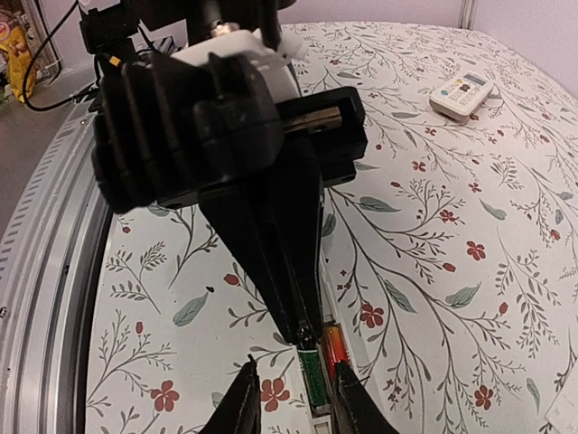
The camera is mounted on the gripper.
Prompt: Calculate the tool-frame translation, excluding approach, that aligns the gripper with the remote.
[A] 193 millimetres to the left; 82 millimetres up
[B] 193 millimetres to the left; 82 millimetres down
[C] 193 millimetres to the right; 82 millimetres down
[D] 193 millimetres to the right; 82 millimetres up
Response: D

Prompt: how far forward must the claw go to be level with the remote
[A] 261 millimetres
[B] 436 millimetres
[C] 156 millimetres
[D] 730 millimetres
Response: A

